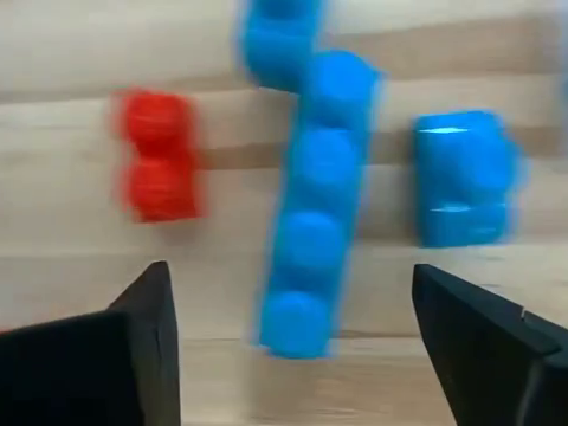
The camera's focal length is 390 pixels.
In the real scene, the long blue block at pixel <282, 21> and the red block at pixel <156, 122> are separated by 7.2 centimetres, point to point.
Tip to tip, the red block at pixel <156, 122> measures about 6.0 centimetres.
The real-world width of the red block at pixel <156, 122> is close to 2.9 centimetres.
